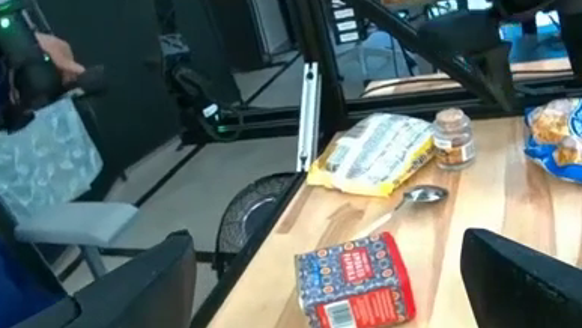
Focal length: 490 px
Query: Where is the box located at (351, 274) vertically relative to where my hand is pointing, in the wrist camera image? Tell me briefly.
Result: Jog 145 mm down.
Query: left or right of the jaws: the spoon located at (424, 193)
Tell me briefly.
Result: For the spoon located at (424, 193), it's right.
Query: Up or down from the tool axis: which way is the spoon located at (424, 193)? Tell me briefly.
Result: You'd move down.
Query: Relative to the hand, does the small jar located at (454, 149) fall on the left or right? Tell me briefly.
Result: Right for the small jar located at (454, 149).
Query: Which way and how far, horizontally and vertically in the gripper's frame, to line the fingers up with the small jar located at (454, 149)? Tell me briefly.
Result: You'd move 163 mm right and 104 mm down.
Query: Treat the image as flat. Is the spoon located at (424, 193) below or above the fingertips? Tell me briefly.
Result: The spoon located at (424, 193) appears above the fingertips in the image.
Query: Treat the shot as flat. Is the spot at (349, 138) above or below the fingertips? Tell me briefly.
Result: In the shot, the spot at (349, 138) is above the fingertips.
